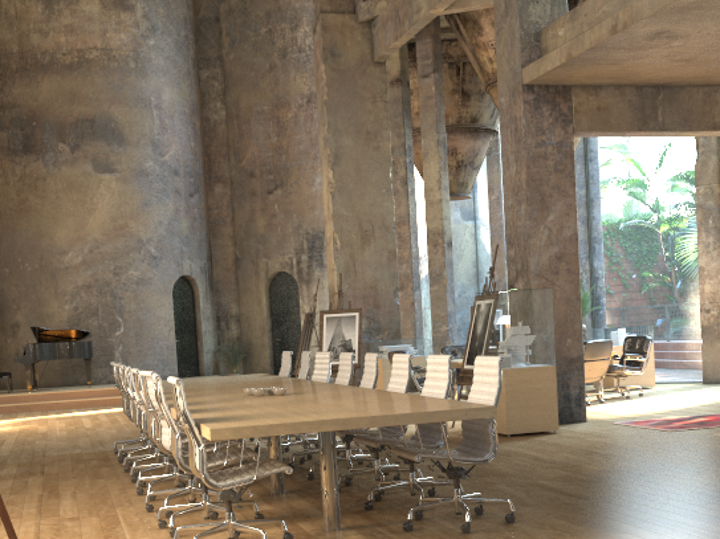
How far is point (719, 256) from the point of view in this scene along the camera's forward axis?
18579mm

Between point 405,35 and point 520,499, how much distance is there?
1182cm

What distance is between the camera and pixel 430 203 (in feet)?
64.0

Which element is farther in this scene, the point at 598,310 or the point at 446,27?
the point at 598,310

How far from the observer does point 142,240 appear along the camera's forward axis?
2557 cm

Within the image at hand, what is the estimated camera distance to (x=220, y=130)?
2801cm

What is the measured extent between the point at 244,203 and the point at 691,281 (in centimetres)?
1807

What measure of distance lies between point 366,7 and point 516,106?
7.10m

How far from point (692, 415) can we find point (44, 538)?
835 centimetres

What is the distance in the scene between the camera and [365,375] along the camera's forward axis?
9.91 meters

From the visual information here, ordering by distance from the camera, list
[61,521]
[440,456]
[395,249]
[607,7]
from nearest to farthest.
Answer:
[440,456] < [61,521] < [607,7] < [395,249]

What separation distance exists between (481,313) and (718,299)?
3270 cm

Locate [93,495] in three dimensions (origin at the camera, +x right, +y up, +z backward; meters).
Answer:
(-2.16, -1.84, -9.43)

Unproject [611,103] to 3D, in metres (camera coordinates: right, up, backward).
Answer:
(2.90, 1.89, -13.58)

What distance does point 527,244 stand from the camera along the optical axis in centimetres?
1329

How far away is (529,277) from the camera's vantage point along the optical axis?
13243 millimetres

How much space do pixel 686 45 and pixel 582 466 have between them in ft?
15.5

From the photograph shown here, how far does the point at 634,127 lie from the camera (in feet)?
44.8

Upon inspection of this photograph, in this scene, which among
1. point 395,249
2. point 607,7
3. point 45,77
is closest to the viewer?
point 607,7

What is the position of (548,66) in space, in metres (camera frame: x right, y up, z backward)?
(2.01, 2.14, -12.63)

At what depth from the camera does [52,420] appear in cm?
1927

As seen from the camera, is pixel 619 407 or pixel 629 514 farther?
pixel 619 407

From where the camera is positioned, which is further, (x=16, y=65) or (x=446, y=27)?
(x=16, y=65)
